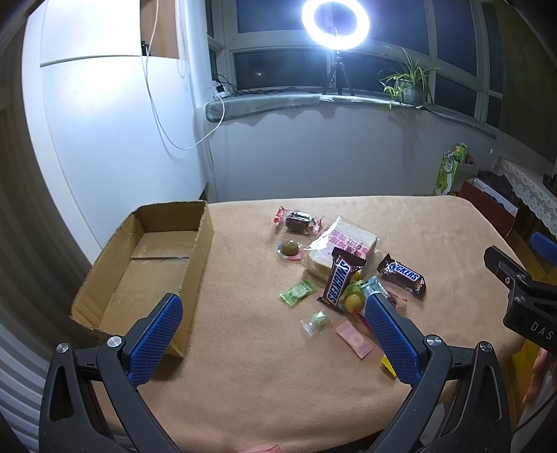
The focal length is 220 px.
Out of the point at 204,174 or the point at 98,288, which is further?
the point at 204,174

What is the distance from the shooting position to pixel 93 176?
9.89 inches

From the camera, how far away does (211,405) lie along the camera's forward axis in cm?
16.1

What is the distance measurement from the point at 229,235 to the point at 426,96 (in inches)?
36.59

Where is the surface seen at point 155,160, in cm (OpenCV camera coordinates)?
(-30.3, -16.6, 46.0)

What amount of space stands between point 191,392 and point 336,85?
98.7 cm

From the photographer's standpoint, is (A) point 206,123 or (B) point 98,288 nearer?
(B) point 98,288

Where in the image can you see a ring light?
[334,22]

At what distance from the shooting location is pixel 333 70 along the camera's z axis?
26.93 inches

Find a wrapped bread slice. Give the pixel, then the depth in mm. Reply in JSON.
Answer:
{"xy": [338, 238], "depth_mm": 304}

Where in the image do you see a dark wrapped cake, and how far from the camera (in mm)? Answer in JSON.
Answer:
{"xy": [298, 221], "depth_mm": 366}

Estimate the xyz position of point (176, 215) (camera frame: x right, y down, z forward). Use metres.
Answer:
(-0.190, -0.022, 0.375)

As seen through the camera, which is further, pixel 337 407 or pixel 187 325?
pixel 187 325

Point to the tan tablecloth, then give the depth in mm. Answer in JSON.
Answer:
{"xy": [242, 385], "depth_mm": 182}

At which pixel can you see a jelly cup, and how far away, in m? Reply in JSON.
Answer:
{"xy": [288, 248], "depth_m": 0.335}

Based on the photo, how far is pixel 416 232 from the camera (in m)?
0.360

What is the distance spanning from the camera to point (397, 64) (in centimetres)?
75.1

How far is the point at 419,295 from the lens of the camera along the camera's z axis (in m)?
0.253

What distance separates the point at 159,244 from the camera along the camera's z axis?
36.2 centimetres

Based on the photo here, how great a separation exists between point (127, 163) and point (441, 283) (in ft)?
1.994

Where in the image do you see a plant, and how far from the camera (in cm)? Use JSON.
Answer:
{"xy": [407, 82], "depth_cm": 60.2}

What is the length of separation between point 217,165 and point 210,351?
75.3 cm

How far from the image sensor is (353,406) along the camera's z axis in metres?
0.154
